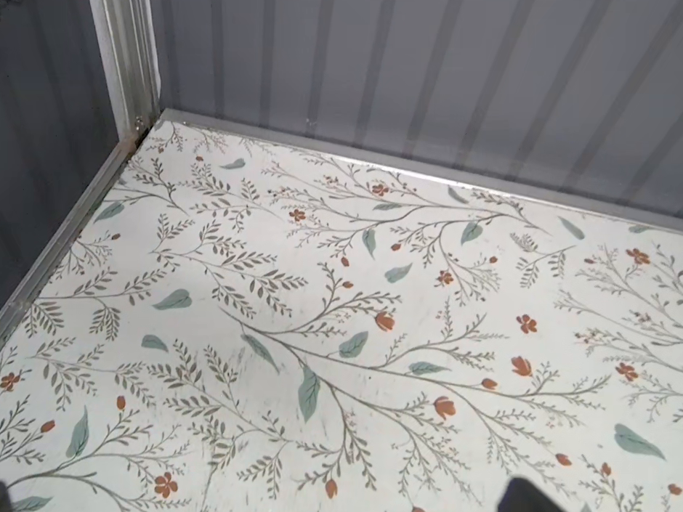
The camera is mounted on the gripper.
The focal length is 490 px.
Query: From the camera's point of view, is the spot at pixel 349,473 more than 15 centimetres away?
Result: yep
Query: Report the depth value at the spot at pixel 361,323.
Result: 41.1 centimetres
Query: Work out how far the spot at pixel 560,18 is from the camera's viewpoint.
Result: 45.2 centimetres
Query: Please report the distance between the lens and the spot at pixel 229,101.
Result: 55.9 centimetres
Query: Report the depth value at the spot at pixel 194,369.
Result: 35.9 centimetres
Query: I'm checking: the spot at pixel 86,105 further than 20 centimetres from the camera?
Result: yep
Query: Estimate the distance from the camera to the spot at pixel 219,168.
Result: 49.2 centimetres
Query: how far the spot at pixel 349,473 from the spot at pixel 86,105
Result: 41.5 centimetres
